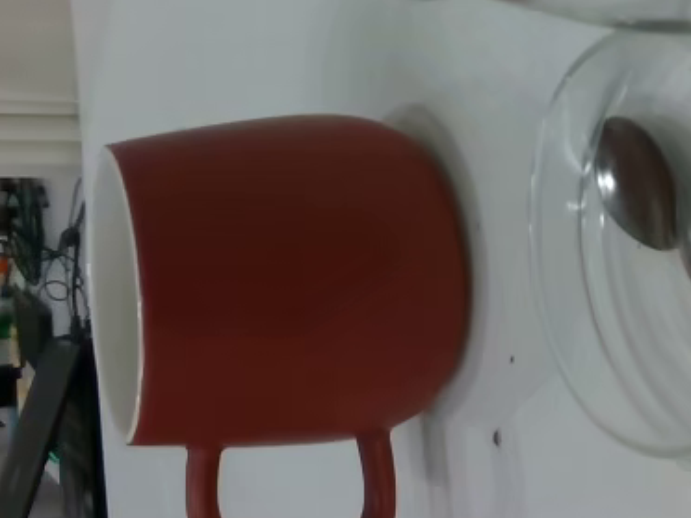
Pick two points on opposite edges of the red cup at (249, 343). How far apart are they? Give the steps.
Real size ~ 10.8 cm
Edges: (95, 343), (463, 343)
Apparent size = 463 - 95 = 368 px
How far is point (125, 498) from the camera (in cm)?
82.3
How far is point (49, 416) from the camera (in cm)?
132.8
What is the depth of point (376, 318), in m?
0.282
